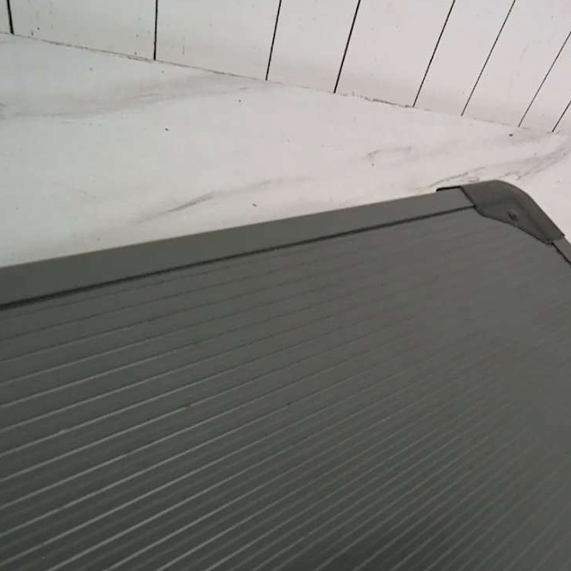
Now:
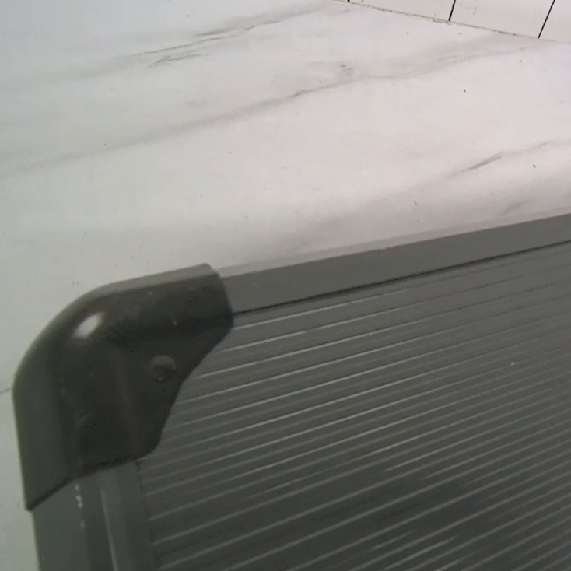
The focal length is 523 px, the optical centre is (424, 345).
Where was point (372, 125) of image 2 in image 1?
[30, 168]
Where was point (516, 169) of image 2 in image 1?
[231, 210]
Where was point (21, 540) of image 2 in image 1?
out of view
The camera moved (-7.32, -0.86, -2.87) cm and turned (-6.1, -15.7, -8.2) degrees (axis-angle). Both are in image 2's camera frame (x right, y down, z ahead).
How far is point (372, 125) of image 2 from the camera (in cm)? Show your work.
Match in image 1: (30, 168)
Lens distortion: small, but non-square pixels can throw off triangulation
Estimated depth ≈ 31.9 cm
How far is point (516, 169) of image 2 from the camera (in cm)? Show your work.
Match in image 1: (231, 210)
Lens distortion: small, but non-square pixels can throw off triangulation
Estimated depth ≈ 33.8 cm
